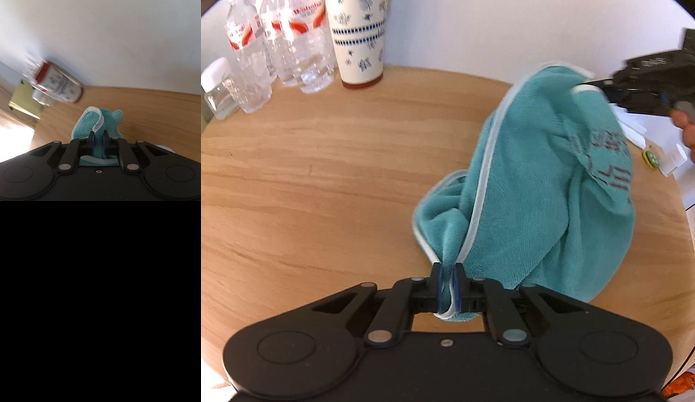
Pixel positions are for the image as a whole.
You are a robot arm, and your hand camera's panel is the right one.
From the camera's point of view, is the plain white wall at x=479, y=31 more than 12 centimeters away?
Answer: Yes
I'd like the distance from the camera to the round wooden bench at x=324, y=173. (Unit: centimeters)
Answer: 23.6
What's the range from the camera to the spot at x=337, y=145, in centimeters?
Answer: 25.4
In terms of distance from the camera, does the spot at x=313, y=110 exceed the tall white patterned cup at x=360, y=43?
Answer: Yes
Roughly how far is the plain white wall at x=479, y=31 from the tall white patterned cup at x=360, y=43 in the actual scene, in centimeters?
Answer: 17.2
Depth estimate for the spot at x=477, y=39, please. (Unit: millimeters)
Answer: 288
